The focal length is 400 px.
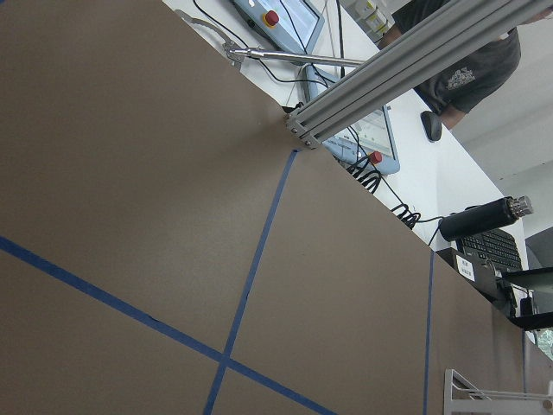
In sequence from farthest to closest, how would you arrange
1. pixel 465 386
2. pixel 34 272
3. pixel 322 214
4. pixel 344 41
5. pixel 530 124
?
pixel 530 124
pixel 344 41
pixel 465 386
pixel 322 214
pixel 34 272

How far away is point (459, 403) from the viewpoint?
0.68 metres

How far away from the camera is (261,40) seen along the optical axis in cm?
86.6

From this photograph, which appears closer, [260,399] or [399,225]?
[260,399]

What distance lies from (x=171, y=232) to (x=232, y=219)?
9.1 cm

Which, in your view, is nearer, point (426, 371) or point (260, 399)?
point (260, 399)

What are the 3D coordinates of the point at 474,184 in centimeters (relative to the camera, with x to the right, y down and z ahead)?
(70.1, -8.7, 141.7)

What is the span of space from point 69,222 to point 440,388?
0.66 m

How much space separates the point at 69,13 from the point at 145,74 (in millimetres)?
104

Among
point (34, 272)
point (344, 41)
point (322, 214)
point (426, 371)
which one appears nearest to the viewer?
point (34, 272)

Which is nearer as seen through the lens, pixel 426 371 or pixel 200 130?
pixel 200 130

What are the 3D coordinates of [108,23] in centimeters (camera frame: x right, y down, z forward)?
(-20.8, -22.9, 49.5)

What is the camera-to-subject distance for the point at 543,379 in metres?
1.01

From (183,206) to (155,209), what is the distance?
1.42 inches

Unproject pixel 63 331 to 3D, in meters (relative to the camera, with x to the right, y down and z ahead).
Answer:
(-0.190, 0.109, 0.357)

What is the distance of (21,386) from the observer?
32.5 cm

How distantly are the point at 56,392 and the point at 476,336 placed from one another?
2.641 feet

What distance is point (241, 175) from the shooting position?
55.8cm

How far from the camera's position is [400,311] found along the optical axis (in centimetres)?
70.1

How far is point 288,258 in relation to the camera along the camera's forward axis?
0.56 m

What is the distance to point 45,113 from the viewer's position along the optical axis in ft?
1.34

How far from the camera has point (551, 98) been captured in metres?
2.24

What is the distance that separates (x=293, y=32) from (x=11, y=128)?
681 millimetres
